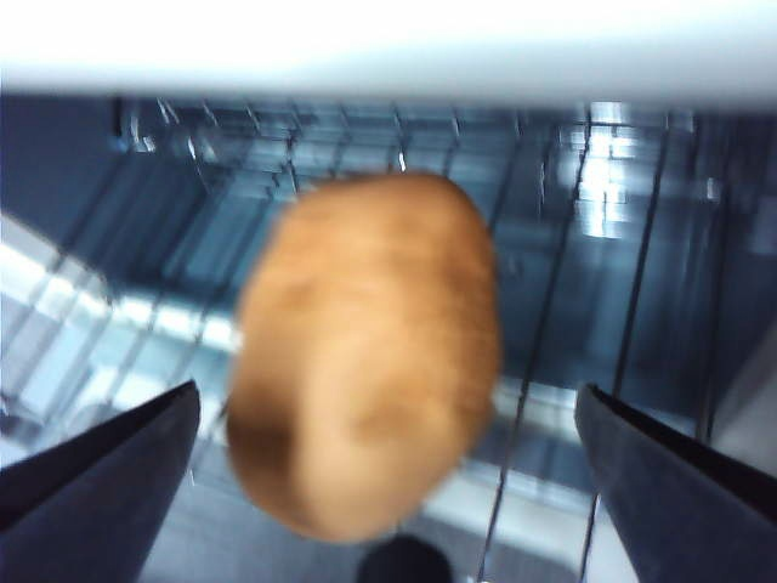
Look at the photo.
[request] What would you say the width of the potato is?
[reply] 0.055 m
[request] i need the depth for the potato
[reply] 0.099 m
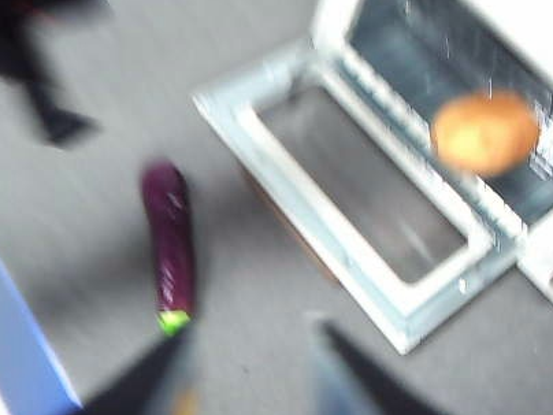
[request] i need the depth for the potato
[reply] 0.493 m
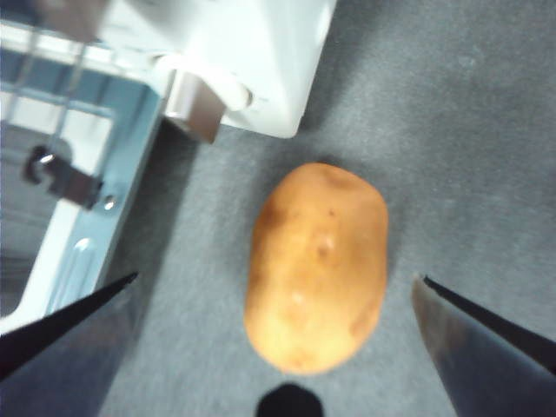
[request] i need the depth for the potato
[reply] 0.162 m
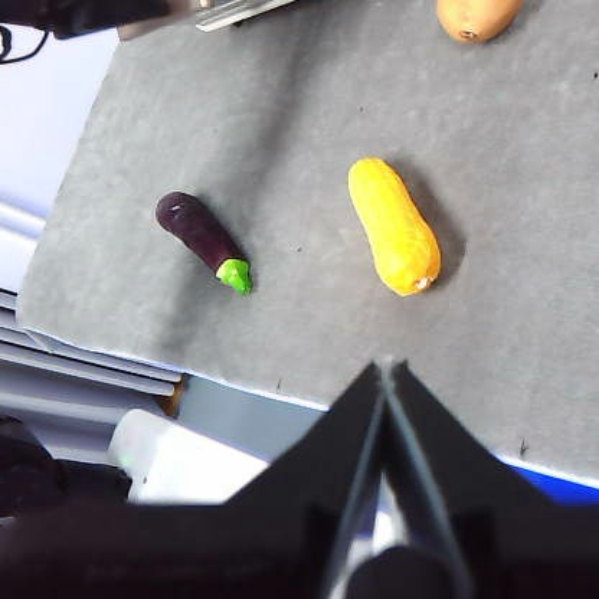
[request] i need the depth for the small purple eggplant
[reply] 0.611 m
